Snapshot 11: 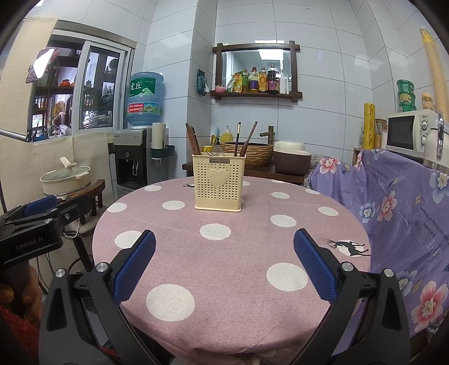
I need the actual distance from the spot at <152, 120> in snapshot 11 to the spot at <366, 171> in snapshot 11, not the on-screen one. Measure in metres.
1.522
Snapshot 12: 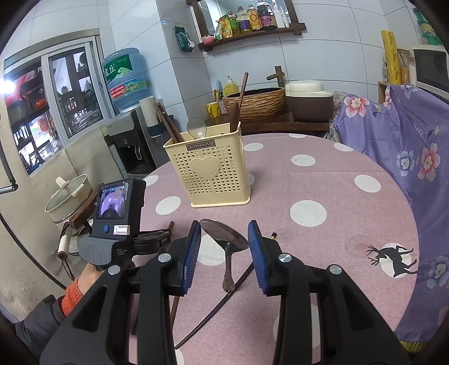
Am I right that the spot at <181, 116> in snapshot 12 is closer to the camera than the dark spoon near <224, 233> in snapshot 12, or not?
no
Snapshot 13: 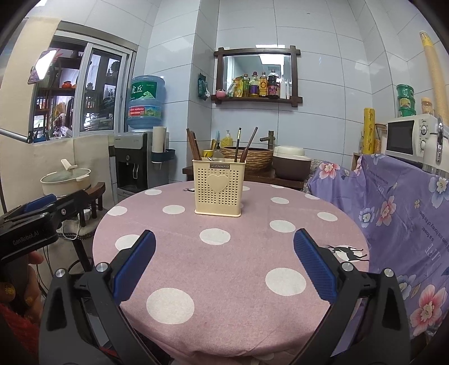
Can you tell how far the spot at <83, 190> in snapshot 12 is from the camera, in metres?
0.548
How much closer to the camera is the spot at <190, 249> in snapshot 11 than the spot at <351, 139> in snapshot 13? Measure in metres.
0.829
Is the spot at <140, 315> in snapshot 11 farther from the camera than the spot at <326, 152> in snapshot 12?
no
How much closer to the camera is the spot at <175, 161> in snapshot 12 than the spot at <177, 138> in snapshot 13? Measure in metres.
0.892
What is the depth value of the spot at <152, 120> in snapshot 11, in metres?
1.091
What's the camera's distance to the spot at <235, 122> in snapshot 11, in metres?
1.444
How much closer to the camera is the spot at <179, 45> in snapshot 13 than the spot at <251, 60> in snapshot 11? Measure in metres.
0.225
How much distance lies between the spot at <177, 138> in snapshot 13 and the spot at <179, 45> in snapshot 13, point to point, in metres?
0.789
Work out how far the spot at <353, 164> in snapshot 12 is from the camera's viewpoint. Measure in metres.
0.370
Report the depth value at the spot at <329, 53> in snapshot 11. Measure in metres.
0.983
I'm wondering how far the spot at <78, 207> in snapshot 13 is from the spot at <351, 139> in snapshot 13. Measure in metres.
1.638
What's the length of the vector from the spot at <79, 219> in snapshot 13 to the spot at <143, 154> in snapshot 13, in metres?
0.597
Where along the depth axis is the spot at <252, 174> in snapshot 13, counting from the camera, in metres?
1.055
